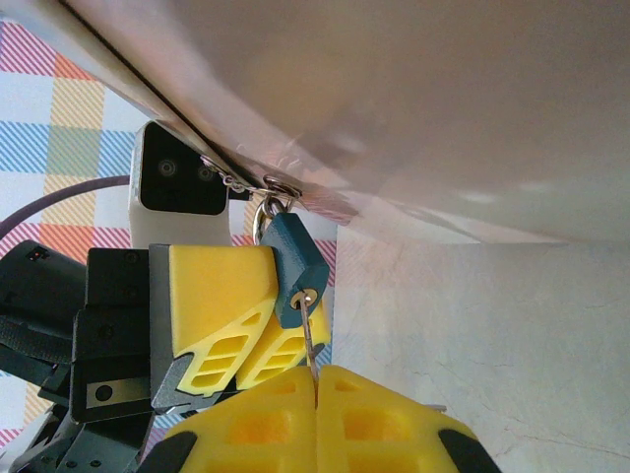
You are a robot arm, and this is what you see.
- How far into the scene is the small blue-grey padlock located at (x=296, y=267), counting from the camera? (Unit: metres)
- 0.103 metres
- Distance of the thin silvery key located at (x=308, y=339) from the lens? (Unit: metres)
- 0.112 metres
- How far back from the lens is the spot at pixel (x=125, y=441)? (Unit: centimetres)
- 22.7 centimetres
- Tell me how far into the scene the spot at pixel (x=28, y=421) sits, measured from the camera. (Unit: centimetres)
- 64.2 centimetres
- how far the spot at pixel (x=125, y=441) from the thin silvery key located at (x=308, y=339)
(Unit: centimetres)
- 18.3 centimetres
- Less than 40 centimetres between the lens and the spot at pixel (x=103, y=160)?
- no
